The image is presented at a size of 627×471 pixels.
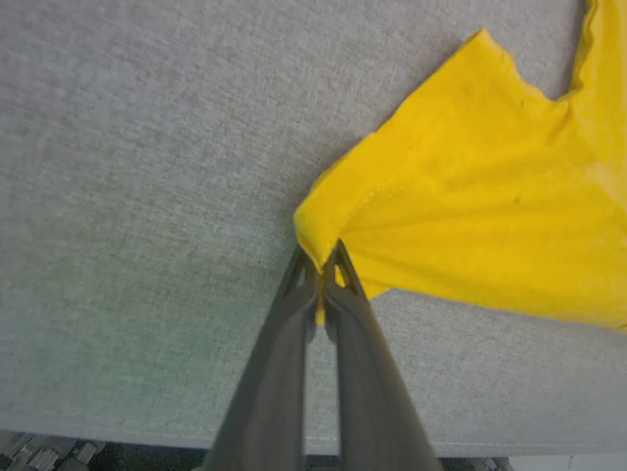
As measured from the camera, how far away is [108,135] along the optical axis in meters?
0.082

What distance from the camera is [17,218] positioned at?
0.076 m

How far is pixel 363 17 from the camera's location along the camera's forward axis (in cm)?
10.7

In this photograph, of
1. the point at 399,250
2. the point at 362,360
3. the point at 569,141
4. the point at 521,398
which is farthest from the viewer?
the point at 521,398

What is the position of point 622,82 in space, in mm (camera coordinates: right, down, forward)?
(157, -77, 153)

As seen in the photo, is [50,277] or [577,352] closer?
[50,277]

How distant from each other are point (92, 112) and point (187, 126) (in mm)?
24

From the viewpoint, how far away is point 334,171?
0.323ft

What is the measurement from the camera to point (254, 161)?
9.7 centimetres

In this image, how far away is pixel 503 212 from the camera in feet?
0.437

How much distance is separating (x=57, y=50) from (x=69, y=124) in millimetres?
19

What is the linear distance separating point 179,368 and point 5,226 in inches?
2.38

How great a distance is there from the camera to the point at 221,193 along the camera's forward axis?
0.094m

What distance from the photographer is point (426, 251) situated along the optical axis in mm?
118

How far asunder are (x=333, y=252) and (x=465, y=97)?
0.082 metres

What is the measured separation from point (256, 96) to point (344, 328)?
0.071 m

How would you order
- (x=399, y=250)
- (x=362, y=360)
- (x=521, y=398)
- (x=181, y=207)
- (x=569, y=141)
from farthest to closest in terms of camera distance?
(x=521, y=398) → (x=569, y=141) → (x=399, y=250) → (x=181, y=207) → (x=362, y=360)

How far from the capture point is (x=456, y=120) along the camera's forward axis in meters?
0.120

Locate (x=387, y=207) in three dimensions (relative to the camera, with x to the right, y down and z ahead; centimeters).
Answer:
(2.5, -1.0, 10.9)

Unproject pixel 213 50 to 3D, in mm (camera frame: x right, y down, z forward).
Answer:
(-29, -54, 89)

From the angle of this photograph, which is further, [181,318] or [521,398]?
[521,398]

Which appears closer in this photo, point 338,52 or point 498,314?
point 338,52
